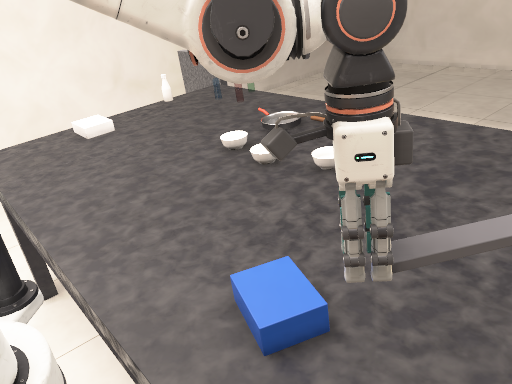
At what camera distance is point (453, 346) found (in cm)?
69.8

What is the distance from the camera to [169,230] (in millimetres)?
1151

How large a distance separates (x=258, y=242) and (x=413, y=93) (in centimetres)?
402.4

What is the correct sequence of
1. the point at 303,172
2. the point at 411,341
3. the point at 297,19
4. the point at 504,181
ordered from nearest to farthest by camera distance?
the point at 297,19 < the point at 411,341 < the point at 504,181 < the point at 303,172

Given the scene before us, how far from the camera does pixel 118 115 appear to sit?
7.536 ft

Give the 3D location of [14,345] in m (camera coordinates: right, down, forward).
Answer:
(-0.345, 0.219, 0.647)

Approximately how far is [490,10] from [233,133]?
4.366 meters

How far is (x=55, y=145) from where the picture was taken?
6.469 feet

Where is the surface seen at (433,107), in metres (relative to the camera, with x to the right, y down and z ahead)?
(1.603, -0.763, 4.095)

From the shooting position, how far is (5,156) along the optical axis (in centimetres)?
192.7

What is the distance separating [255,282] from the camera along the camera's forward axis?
0.812m

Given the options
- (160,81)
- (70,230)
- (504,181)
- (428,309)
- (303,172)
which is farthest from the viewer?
(160,81)

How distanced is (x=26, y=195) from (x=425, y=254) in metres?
1.379

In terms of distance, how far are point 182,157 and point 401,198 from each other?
2.634 feet

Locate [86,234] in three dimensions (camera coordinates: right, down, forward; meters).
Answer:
(-0.446, 0.112, 1.193)

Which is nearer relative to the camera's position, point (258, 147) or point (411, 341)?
point (411, 341)

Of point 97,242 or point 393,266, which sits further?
point 97,242

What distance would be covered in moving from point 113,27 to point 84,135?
2.594 m

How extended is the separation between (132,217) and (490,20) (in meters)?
4.924

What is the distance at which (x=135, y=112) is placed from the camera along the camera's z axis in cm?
230.4

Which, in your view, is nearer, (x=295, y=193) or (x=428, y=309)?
(x=428, y=309)

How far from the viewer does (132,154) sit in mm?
1722

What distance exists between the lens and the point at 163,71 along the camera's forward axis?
461.6 centimetres
